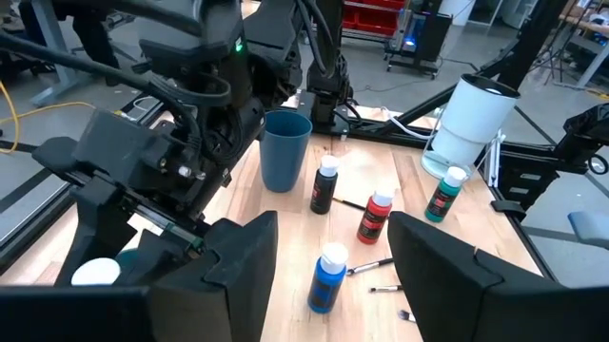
<question>Suppose we store range-from-camera for the blue bottle at 330,266 and the dark blue cup at 288,128. Which gets the maximum of the two ranges, the dark blue cup at 288,128 or the blue bottle at 330,266? Return JSON.</question>
<answer>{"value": "the dark blue cup"}</answer>
<question>A scan reads the image's pixels row by row starting from the bottom. Which does it reach first, the blue bottle at 330,266 or the dark blue cup at 288,128? Return JSON.</question>
<answer>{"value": "the blue bottle"}</answer>
